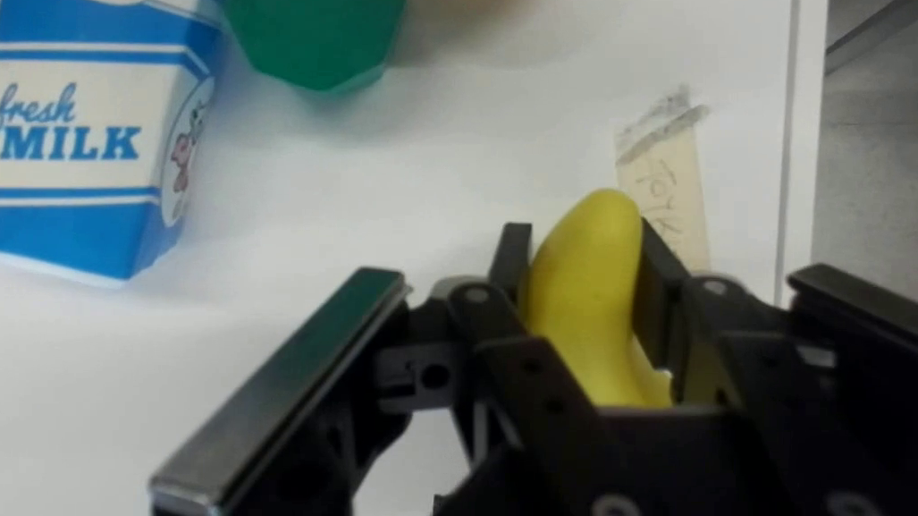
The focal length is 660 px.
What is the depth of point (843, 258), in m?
1.11
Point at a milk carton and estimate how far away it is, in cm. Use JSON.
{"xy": [79, 105], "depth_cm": 14.0}
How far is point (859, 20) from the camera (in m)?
1.07
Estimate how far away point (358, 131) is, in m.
0.19
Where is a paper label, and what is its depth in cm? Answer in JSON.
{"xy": [667, 189], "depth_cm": 19.7}
